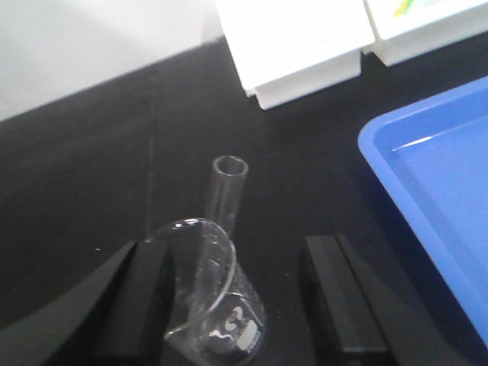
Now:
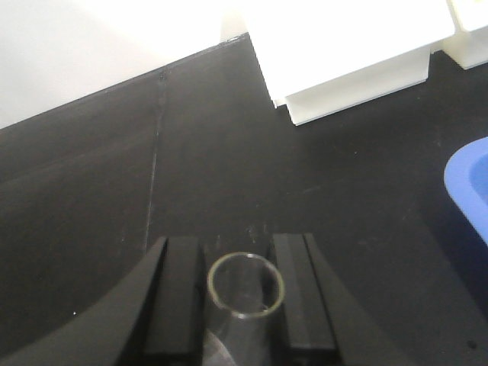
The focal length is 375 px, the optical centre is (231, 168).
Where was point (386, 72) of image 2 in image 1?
[328, 68]
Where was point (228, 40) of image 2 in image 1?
[208, 41]
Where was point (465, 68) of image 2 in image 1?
[387, 66]
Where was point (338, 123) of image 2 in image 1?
[295, 108]
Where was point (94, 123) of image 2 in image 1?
[96, 111]
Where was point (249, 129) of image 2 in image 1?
[227, 113]
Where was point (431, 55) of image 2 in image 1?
[362, 56]
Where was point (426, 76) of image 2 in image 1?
[359, 72]
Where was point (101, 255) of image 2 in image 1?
[115, 209]
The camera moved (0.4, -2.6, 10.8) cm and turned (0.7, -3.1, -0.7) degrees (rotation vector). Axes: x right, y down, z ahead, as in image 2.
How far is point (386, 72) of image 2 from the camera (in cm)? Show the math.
Same point in image 1: (328, 68)
Lens distortion: small
With the camera's turn undone = (328, 68) rotated by (-0.7, 3.1, 0.7) degrees = (351, 73)
Shift in x = 351 - 386 = -35 px
Pixels from centre = 351 - 231 = 120 px
Depth = (focal length * move right - pixels from centre * move ahead) / shift = (375 * 0.4 - 120 * 10.8) / (-35) = (150 - 1296) / (-35) = -1146 / (-35) = 32.7 cm
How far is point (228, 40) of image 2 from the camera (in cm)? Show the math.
Same point in image 1: (208, 41)
Lens distortion: small
With the camera's turn undone = (208, 41) rotated by (-0.7, 3.1, 0.7) degrees = (230, 46)
Shift in y = 46 - 40 = 6 px, too small to triangulate
Depth by eye ≈ 57.5 cm
